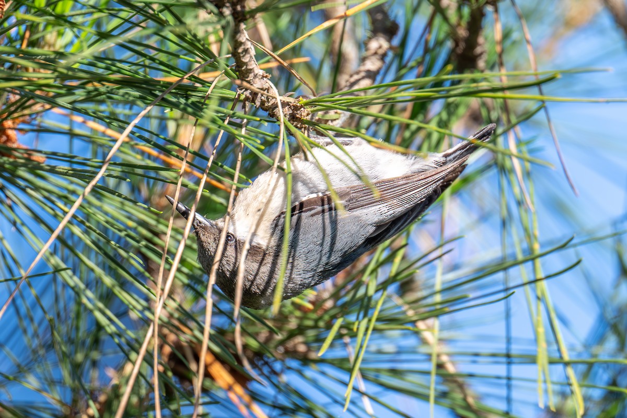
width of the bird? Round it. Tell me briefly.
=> Close to 4 cm.
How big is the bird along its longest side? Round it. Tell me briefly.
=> It's 10 cm long.
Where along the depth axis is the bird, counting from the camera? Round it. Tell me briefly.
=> It's about 25 cm away.
